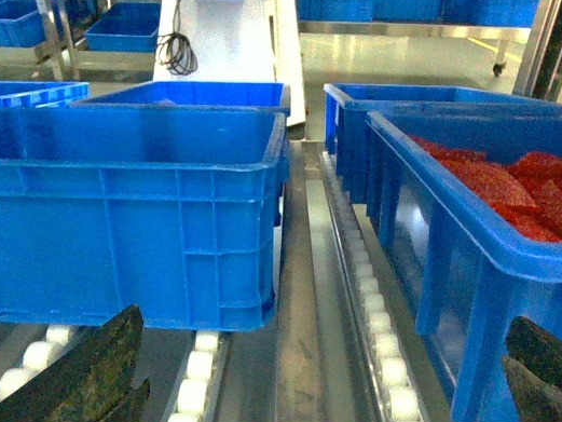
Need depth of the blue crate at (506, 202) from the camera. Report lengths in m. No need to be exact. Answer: 0.50 m
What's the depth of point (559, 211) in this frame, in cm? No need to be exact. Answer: 49 cm
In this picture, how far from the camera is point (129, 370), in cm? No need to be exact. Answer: 9 cm
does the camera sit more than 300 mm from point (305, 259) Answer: yes
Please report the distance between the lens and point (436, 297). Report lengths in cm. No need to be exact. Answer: 38 cm
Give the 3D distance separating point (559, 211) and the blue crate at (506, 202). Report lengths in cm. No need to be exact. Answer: 6 cm
